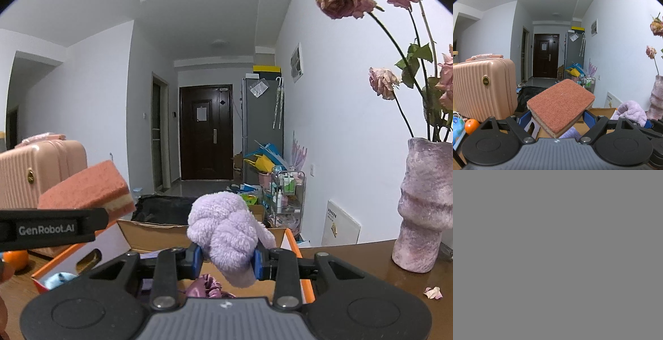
Which is farther from the spot the photo was taken from, the pink ribbed suitcase seen at (483, 87) or the sponge seen at (562, 104)?
The pink ribbed suitcase

Distance from camera: which is greater, the spot at (544, 35) or the spot at (590, 18)?
The spot at (544, 35)

Please tell me whether the spot at (514, 32) or the spot at (587, 103) is farther from the camera.
The spot at (514, 32)

